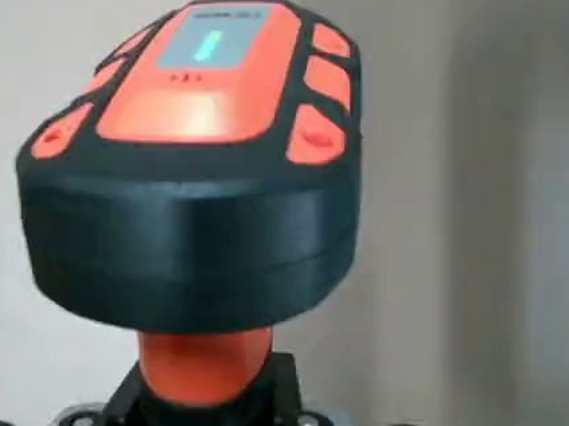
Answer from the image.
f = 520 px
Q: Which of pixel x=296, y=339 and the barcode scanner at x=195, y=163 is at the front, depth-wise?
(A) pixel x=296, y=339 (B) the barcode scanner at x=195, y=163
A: (B) the barcode scanner at x=195, y=163
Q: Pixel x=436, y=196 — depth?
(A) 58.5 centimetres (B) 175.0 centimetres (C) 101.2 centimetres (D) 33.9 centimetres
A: (D) 33.9 centimetres
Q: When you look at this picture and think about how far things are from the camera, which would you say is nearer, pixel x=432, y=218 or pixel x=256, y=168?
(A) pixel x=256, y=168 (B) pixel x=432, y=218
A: (A) pixel x=256, y=168
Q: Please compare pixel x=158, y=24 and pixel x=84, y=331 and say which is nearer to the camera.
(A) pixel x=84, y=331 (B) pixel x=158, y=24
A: (B) pixel x=158, y=24
